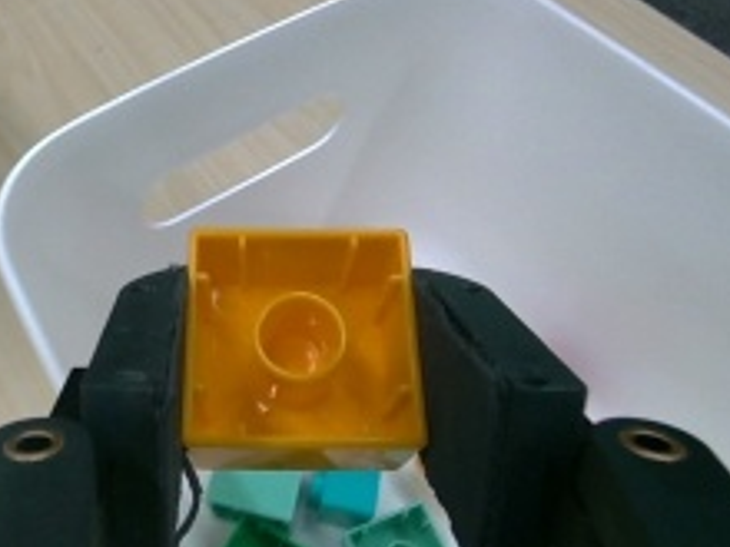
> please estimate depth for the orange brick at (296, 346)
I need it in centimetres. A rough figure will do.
10 centimetres.
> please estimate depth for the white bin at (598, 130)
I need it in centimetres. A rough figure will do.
24 centimetres.
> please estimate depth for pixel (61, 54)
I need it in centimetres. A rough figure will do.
41 centimetres.
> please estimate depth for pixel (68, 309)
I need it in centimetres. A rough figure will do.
21 centimetres.
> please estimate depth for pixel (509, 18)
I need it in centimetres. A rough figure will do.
24 centimetres.
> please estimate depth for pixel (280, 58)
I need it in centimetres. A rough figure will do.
22 centimetres.
